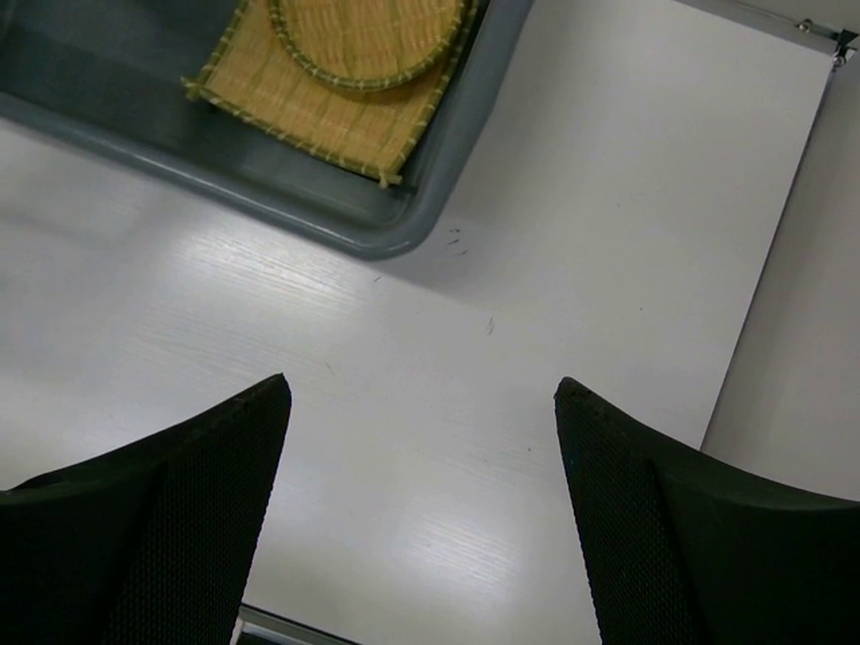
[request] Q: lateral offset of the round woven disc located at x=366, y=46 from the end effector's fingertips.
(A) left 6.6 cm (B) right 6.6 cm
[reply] A
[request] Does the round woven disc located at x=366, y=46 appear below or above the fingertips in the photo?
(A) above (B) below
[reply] A
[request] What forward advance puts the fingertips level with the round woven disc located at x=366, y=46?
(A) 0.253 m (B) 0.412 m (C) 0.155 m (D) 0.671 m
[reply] B
